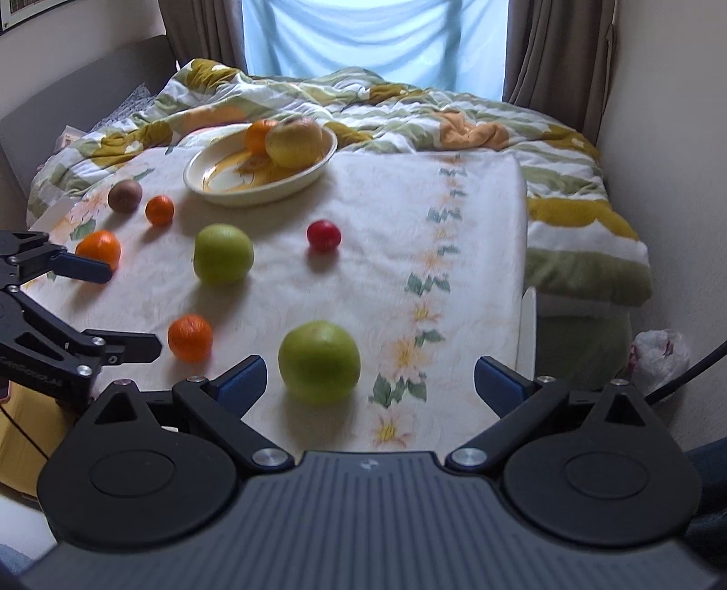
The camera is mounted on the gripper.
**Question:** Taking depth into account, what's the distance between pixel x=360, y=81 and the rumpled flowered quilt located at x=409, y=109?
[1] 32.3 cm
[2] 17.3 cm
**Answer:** 1

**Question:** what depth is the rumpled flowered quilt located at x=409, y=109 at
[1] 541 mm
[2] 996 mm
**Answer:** 2

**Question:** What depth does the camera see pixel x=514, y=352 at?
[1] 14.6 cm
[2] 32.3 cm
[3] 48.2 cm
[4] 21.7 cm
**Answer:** 4

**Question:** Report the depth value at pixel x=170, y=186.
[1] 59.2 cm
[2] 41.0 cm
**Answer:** 2

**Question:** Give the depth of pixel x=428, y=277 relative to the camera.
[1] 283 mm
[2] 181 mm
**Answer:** 1

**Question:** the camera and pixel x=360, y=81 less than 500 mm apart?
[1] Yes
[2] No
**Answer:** 2

